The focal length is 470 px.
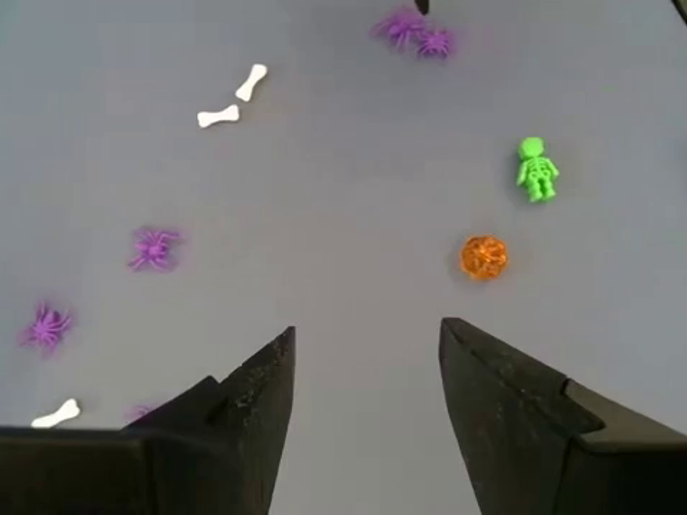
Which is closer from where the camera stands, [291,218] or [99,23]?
[291,218]

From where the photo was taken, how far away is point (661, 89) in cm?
27.3

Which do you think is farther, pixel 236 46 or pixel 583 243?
pixel 236 46

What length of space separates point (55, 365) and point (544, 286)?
0.267 metres

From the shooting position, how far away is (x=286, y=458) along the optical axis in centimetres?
22.8

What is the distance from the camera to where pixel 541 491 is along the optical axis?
65 millimetres

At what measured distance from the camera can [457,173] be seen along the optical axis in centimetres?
26.4

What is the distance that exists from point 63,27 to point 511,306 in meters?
0.338

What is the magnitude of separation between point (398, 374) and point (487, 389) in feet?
0.530

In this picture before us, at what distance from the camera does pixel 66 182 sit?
0.274 metres

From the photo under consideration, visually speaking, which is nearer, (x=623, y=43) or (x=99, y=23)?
(x=623, y=43)

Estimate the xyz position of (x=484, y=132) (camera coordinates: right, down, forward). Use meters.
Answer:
(0.080, -0.071, 0.270)

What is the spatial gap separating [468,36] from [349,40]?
7.2cm

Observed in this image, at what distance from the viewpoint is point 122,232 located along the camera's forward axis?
26.4cm

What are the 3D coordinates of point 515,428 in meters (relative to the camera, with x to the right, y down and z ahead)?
(0.026, 0.026, 0.071)

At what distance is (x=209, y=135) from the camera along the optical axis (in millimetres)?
277

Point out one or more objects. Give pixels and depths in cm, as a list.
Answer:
- orange pumpkin [484,256]: 24.2 cm
- green skeleton [537,169]: 25.2 cm

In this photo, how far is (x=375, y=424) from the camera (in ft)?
0.758
